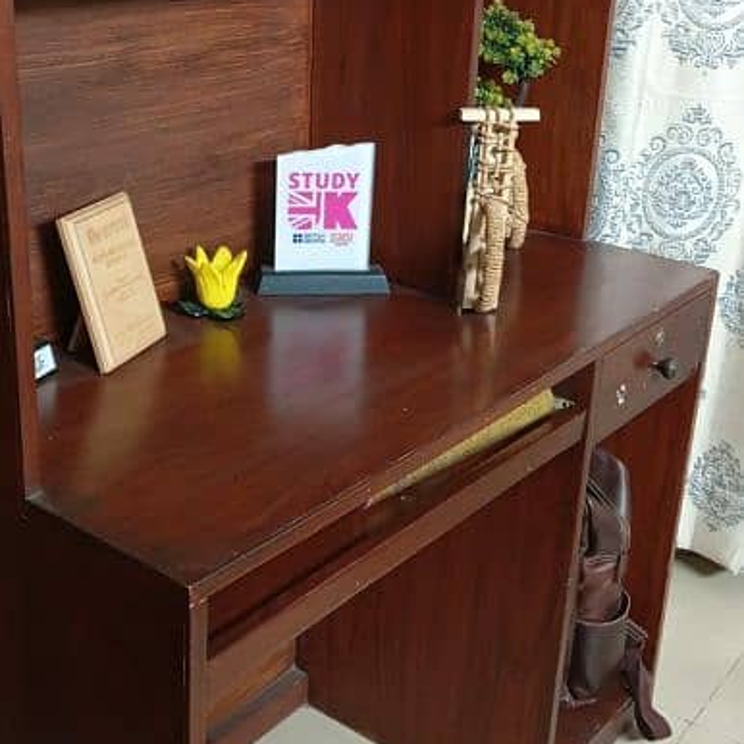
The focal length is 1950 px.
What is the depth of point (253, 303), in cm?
244.6
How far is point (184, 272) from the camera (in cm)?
245.7
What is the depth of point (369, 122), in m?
2.53
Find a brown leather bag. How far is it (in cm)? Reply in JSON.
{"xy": [608, 600], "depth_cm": 270.0}
